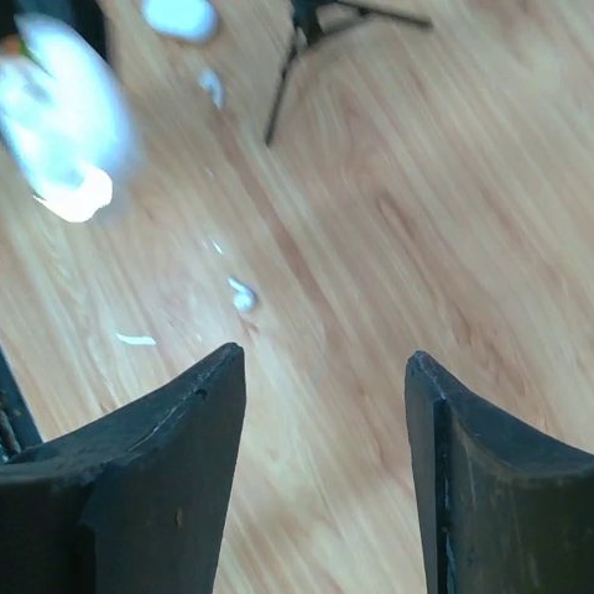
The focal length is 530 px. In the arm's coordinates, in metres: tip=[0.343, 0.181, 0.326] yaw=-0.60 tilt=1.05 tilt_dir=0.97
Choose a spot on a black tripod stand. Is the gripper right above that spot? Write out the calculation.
Black tripod stand: pixel (308, 31)
Going straight down, the gripper lands at: (341, 377)
Error right in the image: about -0.027 m
Error up in the image: about 0.305 m
Image right, in the arm's axes = (cos(yaw), sin(yaw)) = (cos(-0.60), sin(-0.60)) = (0.825, -0.565)
Image up, in the arm's axes = (-sin(yaw), cos(yaw)) = (0.565, 0.825)
Move = error right * image right + error up * image up = -0.027 * (0.825, -0.565) + 0.305 * (0.565, 0.825) = (0.150, 0.267) m
New position = tip + move = (0.343, 0.181) + (0.150, 0.267) = (0.493, 0.448) m
Distance to move = sqrt(0.150^2 + 0.267^2) = 0.306 m
Lined up (within 0.02 m)? 0.306 >= 0.02, so no
